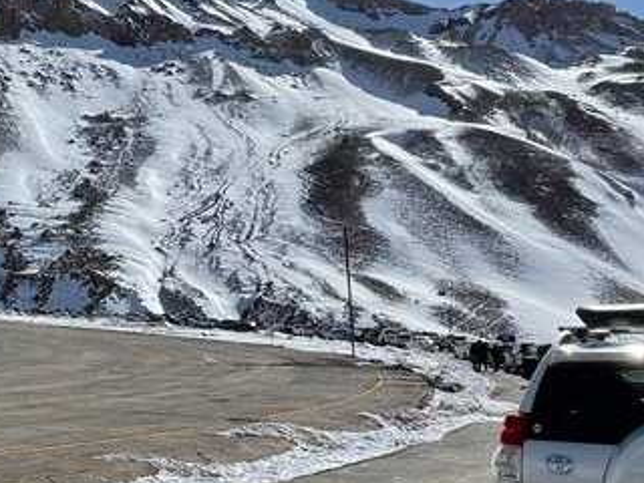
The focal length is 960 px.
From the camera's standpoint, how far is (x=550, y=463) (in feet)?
17.1

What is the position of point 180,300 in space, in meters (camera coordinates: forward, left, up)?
(62.90, 9.50, -3.94)

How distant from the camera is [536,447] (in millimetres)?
5340

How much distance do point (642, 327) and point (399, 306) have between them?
59.1 meters

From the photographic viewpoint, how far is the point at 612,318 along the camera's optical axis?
6.45m

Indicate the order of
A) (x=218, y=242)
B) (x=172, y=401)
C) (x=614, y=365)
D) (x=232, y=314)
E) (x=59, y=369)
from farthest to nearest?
(x=218, y=242) > (x=232, y=314) > (x=59, y=369) > (x=172, y=401) > (x=614, y=365)

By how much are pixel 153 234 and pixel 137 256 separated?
7.29m

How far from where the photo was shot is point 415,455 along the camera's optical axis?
46.5 feet

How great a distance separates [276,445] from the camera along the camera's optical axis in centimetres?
1435

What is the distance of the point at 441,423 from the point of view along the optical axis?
18781 mm

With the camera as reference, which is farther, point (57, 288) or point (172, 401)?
point (57, 288)

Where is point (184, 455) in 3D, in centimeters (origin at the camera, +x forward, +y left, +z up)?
(1273, 187, -288)

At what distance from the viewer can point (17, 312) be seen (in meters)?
56.9

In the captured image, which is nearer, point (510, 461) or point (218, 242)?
point (510, 461)

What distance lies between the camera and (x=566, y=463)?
16.9 feet

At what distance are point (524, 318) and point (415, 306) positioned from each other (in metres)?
6.79

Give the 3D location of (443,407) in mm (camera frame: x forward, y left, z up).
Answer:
(21739, -2493, -3618)

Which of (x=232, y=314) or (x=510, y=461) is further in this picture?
(x=232, y=314)

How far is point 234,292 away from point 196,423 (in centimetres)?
5004

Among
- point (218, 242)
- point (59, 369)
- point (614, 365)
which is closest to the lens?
point (614, 365)

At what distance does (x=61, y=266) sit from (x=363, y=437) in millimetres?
54242

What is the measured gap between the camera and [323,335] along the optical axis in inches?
2123

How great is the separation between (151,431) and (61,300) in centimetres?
4974
